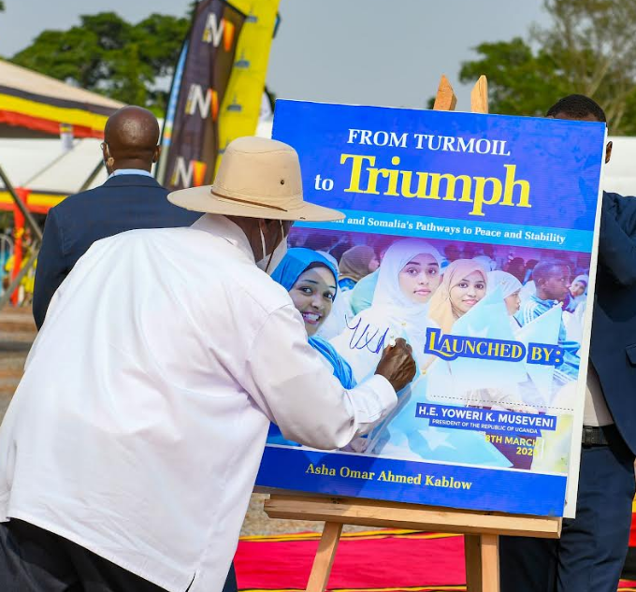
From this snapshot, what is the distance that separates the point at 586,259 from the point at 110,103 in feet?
53.1

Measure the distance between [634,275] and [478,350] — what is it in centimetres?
47

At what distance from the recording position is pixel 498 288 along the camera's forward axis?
132 inches

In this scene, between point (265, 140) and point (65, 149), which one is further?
point (65, 149)

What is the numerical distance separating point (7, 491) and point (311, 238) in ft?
3.79

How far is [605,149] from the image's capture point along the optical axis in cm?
335

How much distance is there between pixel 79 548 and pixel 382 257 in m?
1.20

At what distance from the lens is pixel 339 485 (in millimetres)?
3364

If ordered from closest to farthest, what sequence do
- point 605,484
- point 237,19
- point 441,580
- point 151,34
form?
point 605,484, point 441,580, point 237,19, point 151,34

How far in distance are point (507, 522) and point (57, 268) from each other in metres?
1.56

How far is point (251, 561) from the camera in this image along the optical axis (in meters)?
6.49

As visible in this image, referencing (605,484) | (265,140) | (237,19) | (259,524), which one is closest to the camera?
(265,140)

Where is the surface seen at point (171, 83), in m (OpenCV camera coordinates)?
(-1.63, -2.37, 14.40)

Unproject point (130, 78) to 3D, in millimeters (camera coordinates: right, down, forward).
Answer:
(-9585, -11138, 66031)

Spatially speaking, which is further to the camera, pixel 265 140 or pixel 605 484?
pixel 605 484

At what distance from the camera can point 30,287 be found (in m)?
29.7

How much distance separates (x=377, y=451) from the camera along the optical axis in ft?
11.0

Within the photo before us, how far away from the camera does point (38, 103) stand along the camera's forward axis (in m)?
16.9

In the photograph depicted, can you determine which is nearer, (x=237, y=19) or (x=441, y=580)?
(x=441, y=580)

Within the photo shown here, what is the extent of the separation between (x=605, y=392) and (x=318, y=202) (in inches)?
36.7

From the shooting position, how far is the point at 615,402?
3.48m

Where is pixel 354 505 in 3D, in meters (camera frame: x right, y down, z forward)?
(0.09, 0.55, 3.35)

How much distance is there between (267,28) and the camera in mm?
15032
